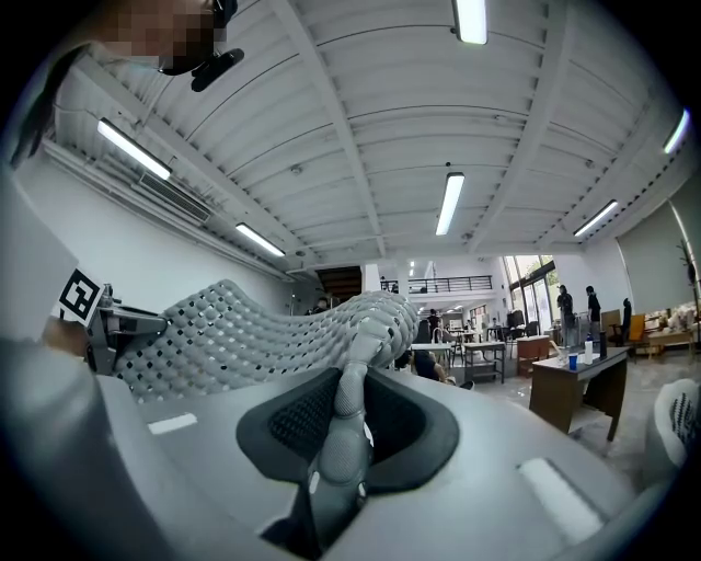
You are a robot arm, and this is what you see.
Query: how far away is the point at 367,136 from the camera in this shot
Result: 1.33 meters
Query: Work out how far the point at 487,309 is from the camera's viewpoint.
Result: 3.97 meters
Query: distance from camera to the point at 478,231?
Result: 2.47 meters
Query: Where along the depth axis is the point at 359,218, counting from the camera?
Result: 2.66 meters
